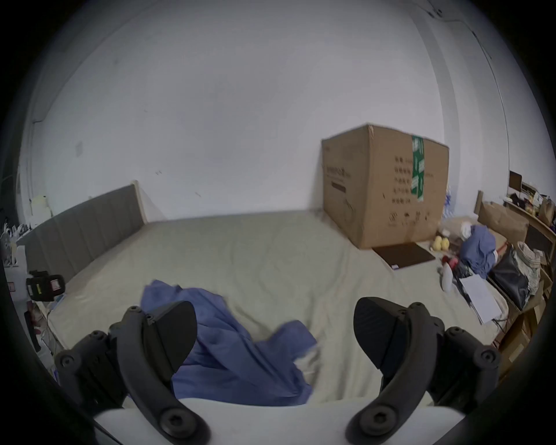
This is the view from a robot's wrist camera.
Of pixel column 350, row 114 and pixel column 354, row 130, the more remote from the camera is pixel column 350, row 114.
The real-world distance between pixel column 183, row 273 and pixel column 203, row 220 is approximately 24.2 inches.
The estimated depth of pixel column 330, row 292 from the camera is 17.3 inches.
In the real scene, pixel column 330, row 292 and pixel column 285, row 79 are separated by 49.5 inches, point to point.
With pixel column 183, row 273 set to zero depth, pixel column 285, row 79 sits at 12.4 inches.
